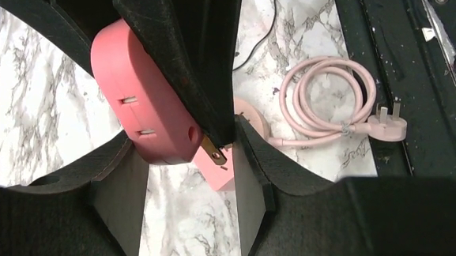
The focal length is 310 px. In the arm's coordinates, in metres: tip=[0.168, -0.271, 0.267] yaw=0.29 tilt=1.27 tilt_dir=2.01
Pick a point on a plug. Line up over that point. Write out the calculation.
Plug: at (386, 127)
Where the gripper would land: (191, 122)
Gap right in the picture ≈ 0.101 m
Gap up in the picture ≈ 0.032 m
Picture right, in the arm's axes = (cos(yaw), sin(yaw)) = (cos(0.29), sin(0.29)) = (0.958, 0.286)
Picture up, in the arm's axes = (-sin(yaw), cos(yaw)) = (-0.286, 0.958)
Move = gap right * picture right + gap up * picture up = 0.101 * (0.958, 0.286) + 0.032 * (-0.286, 0.958) = (0.088, 0.060) m
Goal = tip + move = (0.168, -0.271) + (0.088, 0.060) = (0.256, -0.211) m
Distance to move = sqrt(0.088^2 + 0.060^2) = 0.107 m
Lined up already (within 0.02 m)? 0.107 >= 0.02, so no
